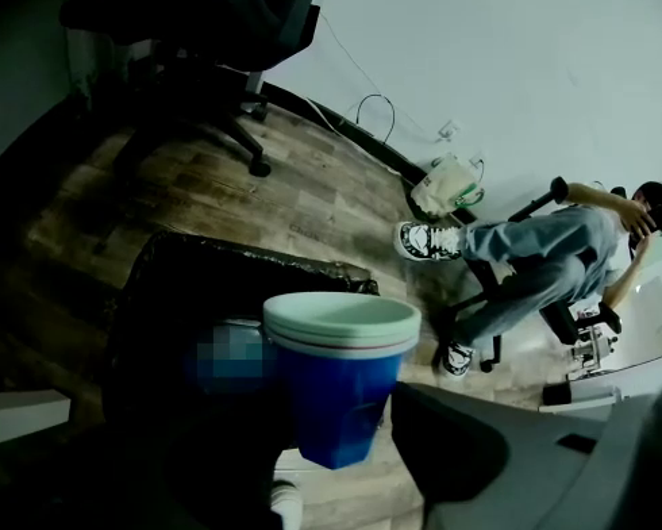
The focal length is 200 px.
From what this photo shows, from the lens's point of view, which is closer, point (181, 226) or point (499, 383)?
point (181, 226)

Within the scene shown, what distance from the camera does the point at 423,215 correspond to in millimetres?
975

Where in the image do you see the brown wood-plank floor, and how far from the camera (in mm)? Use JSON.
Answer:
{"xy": [355, 217], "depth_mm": 771}

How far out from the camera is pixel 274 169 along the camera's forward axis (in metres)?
0.682

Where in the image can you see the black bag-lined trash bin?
[185, 285]

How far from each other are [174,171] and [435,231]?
78.6 cm

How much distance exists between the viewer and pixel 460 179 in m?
0.806

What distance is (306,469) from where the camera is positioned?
1.099 feet

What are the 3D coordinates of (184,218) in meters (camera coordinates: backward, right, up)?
(-0.474, -0.382, 0.128)

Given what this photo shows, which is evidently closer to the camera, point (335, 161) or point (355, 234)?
point (355, 234)

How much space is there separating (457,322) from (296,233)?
25.75 inches

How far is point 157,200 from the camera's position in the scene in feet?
1.496

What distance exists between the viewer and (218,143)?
2.041 feet

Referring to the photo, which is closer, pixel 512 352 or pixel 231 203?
pixel 231 203

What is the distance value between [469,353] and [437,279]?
369mm

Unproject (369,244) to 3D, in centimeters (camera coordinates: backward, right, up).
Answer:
(-74.1, 14.0, 7.8)

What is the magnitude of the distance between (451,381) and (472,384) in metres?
0.176

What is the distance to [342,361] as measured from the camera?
2.46 inches

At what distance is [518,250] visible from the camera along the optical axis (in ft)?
1.393
